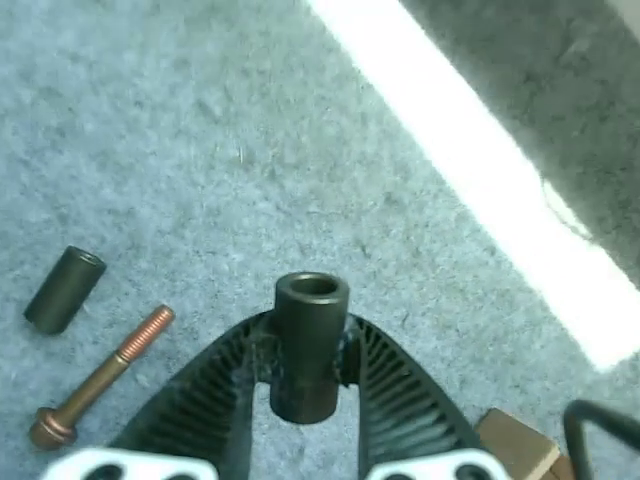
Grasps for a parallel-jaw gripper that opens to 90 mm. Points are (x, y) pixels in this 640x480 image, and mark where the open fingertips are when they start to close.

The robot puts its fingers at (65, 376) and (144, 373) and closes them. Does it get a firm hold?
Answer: No

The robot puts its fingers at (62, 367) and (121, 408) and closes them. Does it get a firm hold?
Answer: Yes

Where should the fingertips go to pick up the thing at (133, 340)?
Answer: [[77, 349], [139, 393]]

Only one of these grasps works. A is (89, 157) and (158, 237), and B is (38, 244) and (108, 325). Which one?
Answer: B

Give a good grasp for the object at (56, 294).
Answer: [[28, 265], [111, 310]]

